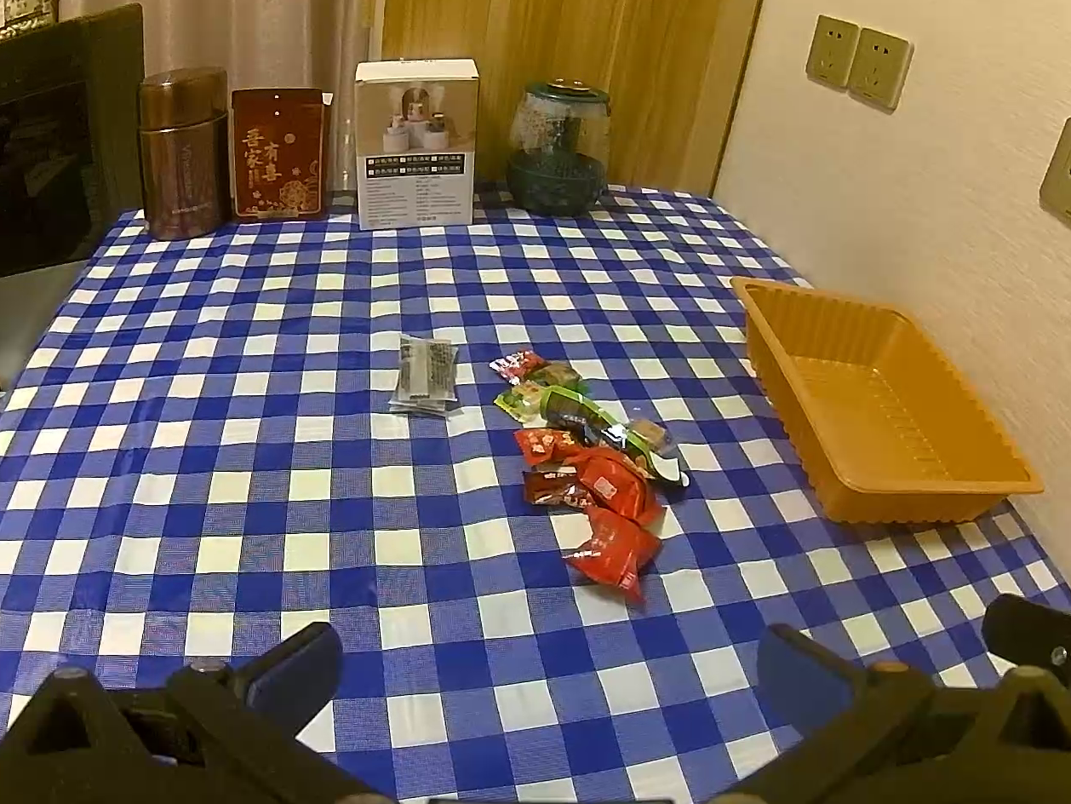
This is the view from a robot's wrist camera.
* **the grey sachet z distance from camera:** 0.46 m
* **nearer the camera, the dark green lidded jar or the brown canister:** The brown canister
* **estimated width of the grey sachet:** 0.04 m
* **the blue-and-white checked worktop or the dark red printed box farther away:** The dark red printed box
